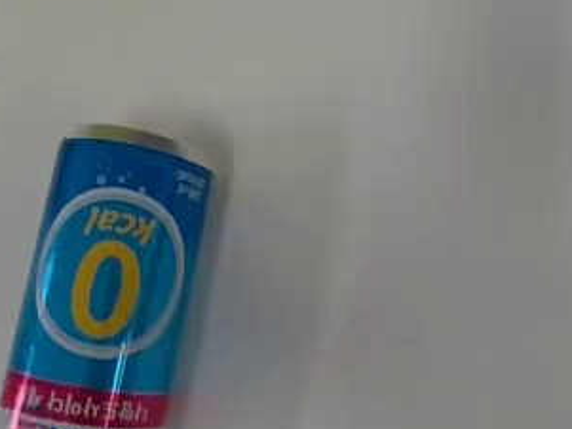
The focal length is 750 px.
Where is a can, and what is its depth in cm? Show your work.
Pixel: (99, 336)
Edges: (15, 334), (177, 369)
Size in pixels = √((177 − 15)² + (369 − 334)²) = 166 px
Physical size ≈ 5.1 cm
Distance = focal length × physical size ÷ size in pixels = 750 × 5.1 ÷ 166 = 23.0 cm
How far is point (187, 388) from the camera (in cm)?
26.4
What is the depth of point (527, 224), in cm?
24.5
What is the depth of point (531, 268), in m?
0.242
